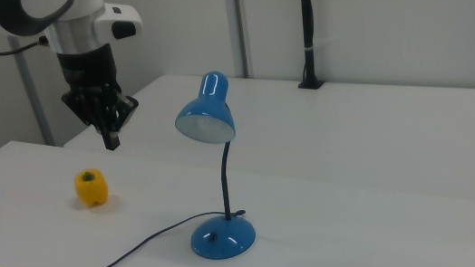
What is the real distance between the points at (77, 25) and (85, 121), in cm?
18.2
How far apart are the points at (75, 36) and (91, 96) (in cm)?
11.4
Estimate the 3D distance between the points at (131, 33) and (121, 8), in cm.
4.4
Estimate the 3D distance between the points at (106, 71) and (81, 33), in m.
0.071
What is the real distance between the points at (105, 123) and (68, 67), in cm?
11.0
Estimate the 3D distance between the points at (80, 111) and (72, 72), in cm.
9.6
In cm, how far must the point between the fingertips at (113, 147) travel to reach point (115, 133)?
3.0
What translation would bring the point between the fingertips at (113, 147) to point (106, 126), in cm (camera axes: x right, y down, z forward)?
-0.1, -2.8, -4.4
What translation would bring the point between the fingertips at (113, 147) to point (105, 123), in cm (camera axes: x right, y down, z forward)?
-0.1, -3.2, -4.7
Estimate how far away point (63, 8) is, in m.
0.669
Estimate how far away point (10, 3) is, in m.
0.612
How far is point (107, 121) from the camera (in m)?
0.841
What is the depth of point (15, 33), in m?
0.641
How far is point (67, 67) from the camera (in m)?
0.766
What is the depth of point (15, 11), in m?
0.619
